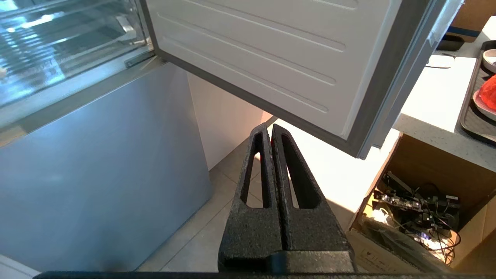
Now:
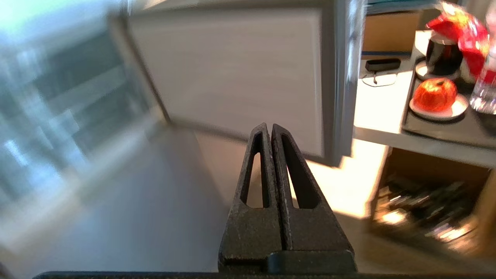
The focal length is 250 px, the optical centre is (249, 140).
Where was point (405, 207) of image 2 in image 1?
[392, 208]
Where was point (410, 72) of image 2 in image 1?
[472, 58]
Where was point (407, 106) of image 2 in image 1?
[470, 99]
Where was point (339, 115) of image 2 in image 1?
[397, 87]
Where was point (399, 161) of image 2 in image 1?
[402, 160]
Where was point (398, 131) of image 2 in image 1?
[451, 129]
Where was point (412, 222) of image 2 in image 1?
[394, 224]
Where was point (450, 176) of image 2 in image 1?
[449, 187]
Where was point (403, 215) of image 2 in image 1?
[387, 215]
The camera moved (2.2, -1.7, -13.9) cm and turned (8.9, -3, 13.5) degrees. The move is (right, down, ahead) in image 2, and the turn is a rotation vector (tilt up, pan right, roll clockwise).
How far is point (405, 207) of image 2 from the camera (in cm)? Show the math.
Same point in image 1: (392, 208)
Lens distortion: small
Without the rotation = (392, 208) rotated by (-8.9, 3, -13.5) degrees = (435, 214)
Shift in x = 435 - 405 = 30 px
Pixels from centre = 435 - 249 = 186 px
Depth = (focal length × move right - pixels from centre × move ahead) / shift = (250 × 2.2 - 186 × (-13.9)) / 30 = (550 - (-2585.4)) / 30 = 3135.4 / 30 = 104.5 cm
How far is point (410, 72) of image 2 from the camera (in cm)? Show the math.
Same point in image 1: (472, 58)
Lens distortion: small
Without the rotation = (472, 58) rotated by (-8.9, 3, -13.5) degrees = (462, 46)
Shift in x = 462 - 410 = 52 px
Pixels from centre = 462 - 249 = 213 px
Depth = (focal length × move right - pixels from centre × move ahead) / shift = (250 × 2.2 - 213 × (-13.9)) / 52 = (550 - (-2960.7)) / 52 = 3510.7 / 52 = 67.5 cm
